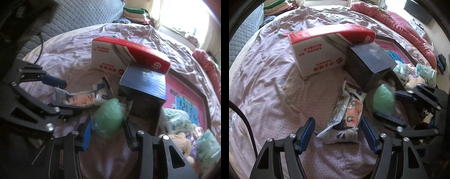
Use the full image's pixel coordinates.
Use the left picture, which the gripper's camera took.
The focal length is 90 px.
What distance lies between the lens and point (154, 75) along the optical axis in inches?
5.10

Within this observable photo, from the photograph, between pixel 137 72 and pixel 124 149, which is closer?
pixel 124 149

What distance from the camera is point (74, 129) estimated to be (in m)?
0.117

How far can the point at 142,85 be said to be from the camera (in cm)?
11.5

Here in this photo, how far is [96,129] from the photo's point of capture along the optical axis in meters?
0.099

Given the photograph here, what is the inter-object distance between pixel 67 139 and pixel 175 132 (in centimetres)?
13.8

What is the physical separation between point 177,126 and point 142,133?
7.6 centimetres

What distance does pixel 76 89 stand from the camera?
168 mm

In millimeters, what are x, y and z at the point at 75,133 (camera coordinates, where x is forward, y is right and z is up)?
(73, -33, -38)

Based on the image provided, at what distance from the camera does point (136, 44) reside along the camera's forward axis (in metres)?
0.163

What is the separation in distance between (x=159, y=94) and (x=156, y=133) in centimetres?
5.4

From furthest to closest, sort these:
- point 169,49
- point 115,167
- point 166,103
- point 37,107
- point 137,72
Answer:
point 169,49 → point 166,103 → point 137,72 → point 115,167 → point 37,107

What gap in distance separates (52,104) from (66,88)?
3.74 inches

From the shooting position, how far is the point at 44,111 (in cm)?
6.8

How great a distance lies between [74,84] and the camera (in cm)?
17.7

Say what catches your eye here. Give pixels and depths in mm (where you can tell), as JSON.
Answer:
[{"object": "pink-lined tray", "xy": [183, 99]}, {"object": "green egg-shaped soft ball", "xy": [109, 118], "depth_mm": 99}, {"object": "open dark box", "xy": [143, 93], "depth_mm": 108}, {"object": "plush toy", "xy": [181, 143]}]

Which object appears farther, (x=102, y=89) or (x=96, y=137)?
(x=102, y=89)

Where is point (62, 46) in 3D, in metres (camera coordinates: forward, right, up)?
(0.288, -0.204, 0.209)
